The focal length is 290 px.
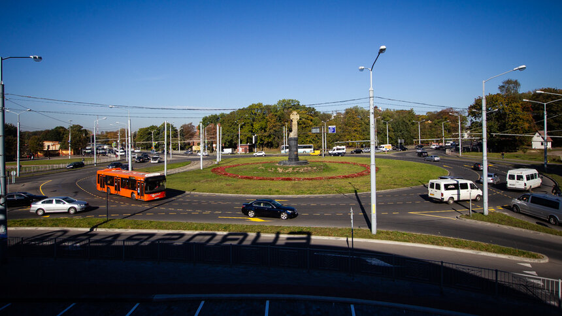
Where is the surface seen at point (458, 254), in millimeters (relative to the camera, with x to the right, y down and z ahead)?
(8478, 4606, 13992)

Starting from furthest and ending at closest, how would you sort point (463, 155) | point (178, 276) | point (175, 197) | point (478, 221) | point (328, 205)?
1. point (463, 155)
2. point (175, 197)
3. point (328, 205)
4. point (478, 221)
5. point (178, 276)

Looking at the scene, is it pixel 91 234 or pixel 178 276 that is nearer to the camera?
pixel 178 276

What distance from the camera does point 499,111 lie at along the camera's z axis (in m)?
71.4

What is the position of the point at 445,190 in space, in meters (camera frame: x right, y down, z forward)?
(14.22, 2.80, 25.34)

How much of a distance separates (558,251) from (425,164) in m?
41.9

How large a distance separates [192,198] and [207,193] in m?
2.68

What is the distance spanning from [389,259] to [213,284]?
304 inches

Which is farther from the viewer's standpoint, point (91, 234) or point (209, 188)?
point (209, 188)

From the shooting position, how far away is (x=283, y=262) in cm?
1280

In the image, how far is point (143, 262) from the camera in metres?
13.4

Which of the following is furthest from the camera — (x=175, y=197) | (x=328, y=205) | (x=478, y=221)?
(x=175, y=197)

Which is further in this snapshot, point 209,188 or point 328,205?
point 209,188

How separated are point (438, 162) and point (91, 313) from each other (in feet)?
206

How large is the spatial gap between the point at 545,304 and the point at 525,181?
1038 inches

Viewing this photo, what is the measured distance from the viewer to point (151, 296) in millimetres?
10016

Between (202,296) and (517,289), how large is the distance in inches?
413

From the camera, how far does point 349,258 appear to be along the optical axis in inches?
462

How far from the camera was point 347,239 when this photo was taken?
16.0m

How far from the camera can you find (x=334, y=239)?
16.0 meters

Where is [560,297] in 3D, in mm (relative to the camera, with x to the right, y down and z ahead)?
(8631, 4311, 9047)

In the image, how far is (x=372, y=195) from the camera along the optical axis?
16.5 m

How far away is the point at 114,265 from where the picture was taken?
13.1m
